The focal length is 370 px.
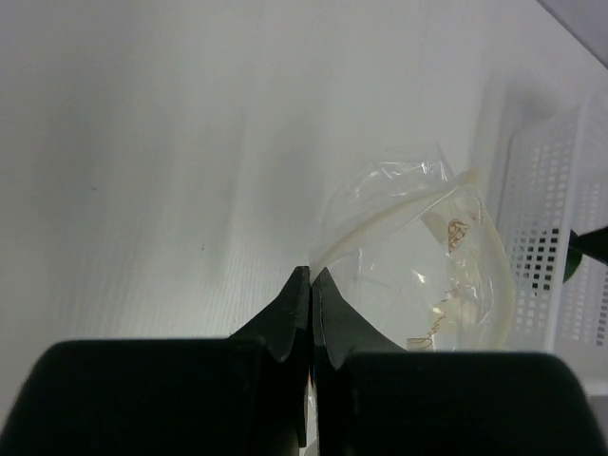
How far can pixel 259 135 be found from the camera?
312mm

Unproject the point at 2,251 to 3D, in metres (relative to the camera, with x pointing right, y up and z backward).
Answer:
(-0.187, -0.014, -0.224)

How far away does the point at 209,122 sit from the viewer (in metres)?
0.289

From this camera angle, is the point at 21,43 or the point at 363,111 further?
the point at 363,111

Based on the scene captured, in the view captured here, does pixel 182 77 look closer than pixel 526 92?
Yes

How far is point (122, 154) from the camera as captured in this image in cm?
25.7

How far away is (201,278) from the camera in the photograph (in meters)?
0.290

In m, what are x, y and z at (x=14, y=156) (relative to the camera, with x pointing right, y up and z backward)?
(-0.181, 0.045, -0.226)

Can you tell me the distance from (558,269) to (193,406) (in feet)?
1.462

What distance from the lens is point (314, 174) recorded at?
0.342 meters

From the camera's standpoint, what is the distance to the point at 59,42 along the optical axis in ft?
0.774

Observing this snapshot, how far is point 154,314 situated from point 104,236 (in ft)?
0.220

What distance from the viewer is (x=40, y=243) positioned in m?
0.234

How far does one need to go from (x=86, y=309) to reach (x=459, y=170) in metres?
0.411

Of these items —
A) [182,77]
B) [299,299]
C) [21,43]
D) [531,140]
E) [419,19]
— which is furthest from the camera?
[531,140]

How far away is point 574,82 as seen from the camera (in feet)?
1.975

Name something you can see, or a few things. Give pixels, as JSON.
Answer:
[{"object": "zip-top bag", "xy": [418, 257]}]

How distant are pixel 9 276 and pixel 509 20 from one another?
0.620 m
